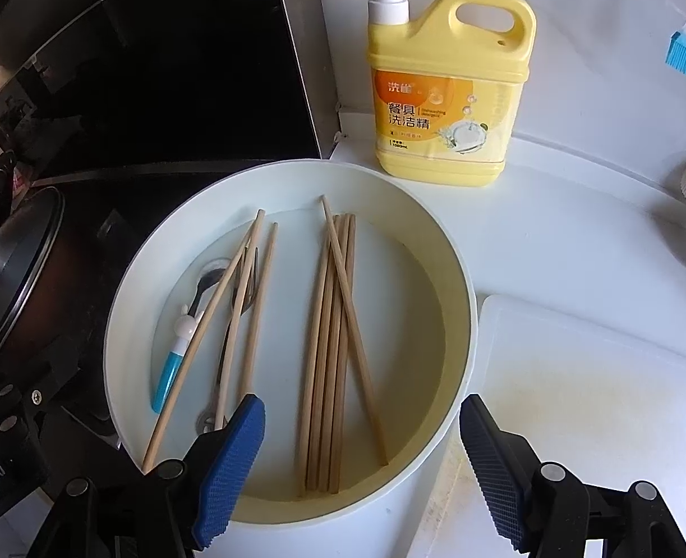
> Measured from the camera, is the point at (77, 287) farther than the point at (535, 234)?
No.
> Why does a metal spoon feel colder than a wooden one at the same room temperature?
Metal conducts heat away from your hand faster than wood does.
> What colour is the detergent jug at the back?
The jug is yellow.
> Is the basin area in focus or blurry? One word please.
Focused
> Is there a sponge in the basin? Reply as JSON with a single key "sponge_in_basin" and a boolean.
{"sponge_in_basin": false}
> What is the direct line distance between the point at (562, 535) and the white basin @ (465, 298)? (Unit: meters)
0.179 meters.
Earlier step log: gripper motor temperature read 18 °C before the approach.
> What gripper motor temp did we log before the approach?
18 °C
